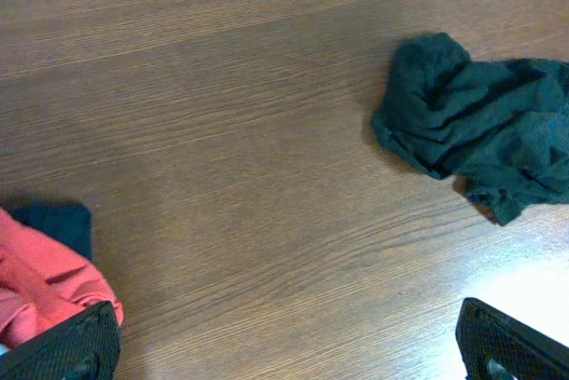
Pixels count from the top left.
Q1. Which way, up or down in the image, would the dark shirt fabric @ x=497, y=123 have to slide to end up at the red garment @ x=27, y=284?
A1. Down.

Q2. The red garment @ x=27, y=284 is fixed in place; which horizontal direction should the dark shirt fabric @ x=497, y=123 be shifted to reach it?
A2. Left.

